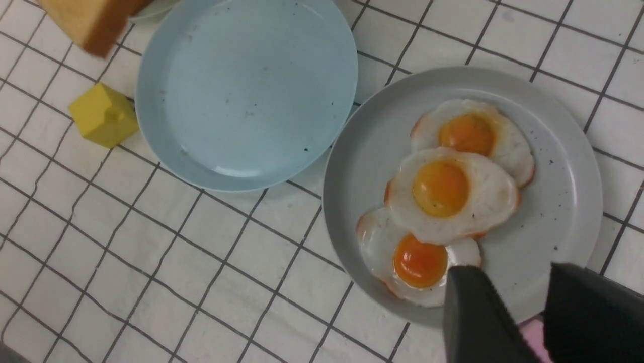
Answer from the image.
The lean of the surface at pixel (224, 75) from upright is 89 degrees.
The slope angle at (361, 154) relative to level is 26 degrees.
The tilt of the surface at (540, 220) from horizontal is 0 degrees.
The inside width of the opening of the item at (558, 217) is 0.17m.
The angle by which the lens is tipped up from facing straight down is 19 degrees.
